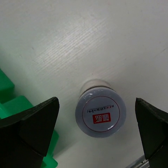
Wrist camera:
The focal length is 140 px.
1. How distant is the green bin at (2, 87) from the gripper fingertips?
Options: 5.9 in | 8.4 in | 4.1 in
5.9 in
